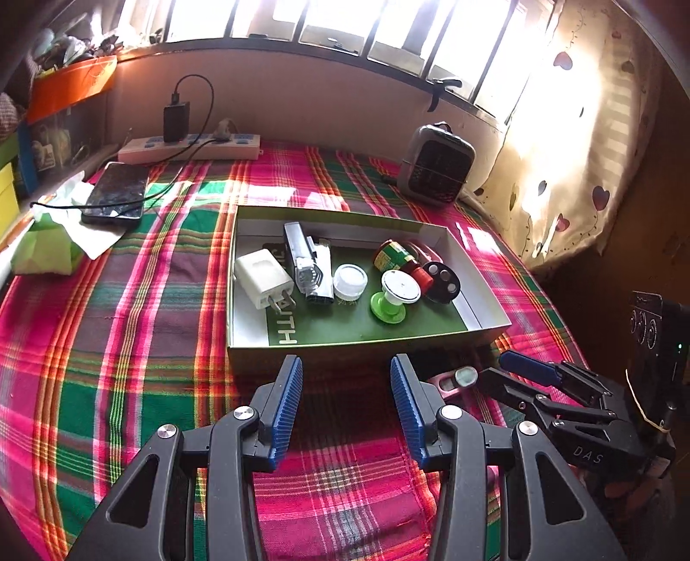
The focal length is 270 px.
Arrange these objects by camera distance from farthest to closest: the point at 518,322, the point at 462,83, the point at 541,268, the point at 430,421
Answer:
1. the point at 541,268
2. the point at 462,83
3. the point at 518,322
4. the point at 430,421

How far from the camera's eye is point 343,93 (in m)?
0.425

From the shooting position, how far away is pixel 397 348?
0.578 feet

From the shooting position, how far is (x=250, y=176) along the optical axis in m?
0.335

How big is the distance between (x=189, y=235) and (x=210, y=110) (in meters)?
0.356

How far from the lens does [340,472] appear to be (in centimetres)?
13.3

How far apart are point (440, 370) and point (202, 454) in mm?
189

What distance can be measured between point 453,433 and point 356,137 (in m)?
0.576

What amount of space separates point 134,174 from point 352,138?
0.430 meters

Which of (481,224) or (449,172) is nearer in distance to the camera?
(449,172)

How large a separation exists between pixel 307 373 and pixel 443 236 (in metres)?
0.237

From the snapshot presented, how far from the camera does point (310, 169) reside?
40.6 cm

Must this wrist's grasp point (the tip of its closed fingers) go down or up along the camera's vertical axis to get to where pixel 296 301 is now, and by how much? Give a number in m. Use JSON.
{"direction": "up", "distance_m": 0.028}

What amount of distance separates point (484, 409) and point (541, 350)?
0.493ft

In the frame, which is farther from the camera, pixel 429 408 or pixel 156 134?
pixel 156 134

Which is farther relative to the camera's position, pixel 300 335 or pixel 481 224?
pixel 481 224

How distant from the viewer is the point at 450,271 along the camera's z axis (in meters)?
0.258

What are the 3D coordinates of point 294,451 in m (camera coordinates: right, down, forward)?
(-0.029, 0.093, 0.136)

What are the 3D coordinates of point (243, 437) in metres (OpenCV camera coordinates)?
(-0.031, 0.044, 0.069)

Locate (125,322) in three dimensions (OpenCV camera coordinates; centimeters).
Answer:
(-16.4, 2.1, 14.8)

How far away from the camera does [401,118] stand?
48.1cm

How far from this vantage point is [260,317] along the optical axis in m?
0.189

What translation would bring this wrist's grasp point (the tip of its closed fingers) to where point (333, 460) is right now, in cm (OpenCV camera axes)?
(-0.7, 6.6, 0.7)

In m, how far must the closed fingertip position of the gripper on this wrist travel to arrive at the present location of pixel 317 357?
0.032

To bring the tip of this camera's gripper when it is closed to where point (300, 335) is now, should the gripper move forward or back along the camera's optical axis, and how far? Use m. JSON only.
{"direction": "forward", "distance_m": 0.059}

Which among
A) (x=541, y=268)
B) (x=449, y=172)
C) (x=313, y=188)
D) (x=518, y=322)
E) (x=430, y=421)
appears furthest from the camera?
(x=541, y=268)

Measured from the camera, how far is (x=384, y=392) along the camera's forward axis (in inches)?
7.06
